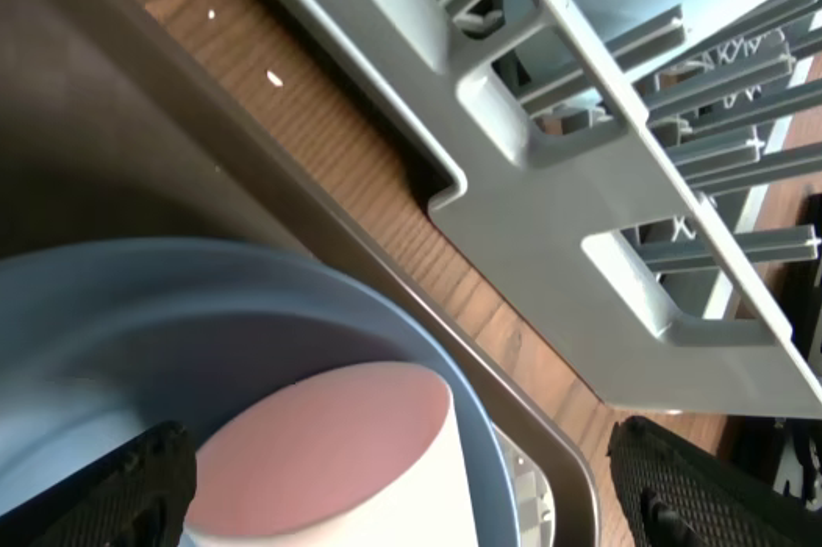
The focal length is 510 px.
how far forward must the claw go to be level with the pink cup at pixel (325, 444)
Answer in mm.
About 30 mm.
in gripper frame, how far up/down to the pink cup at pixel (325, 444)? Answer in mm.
30 mm down.
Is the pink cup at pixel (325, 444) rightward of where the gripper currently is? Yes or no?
No.
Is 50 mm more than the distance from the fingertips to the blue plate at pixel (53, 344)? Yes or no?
No.
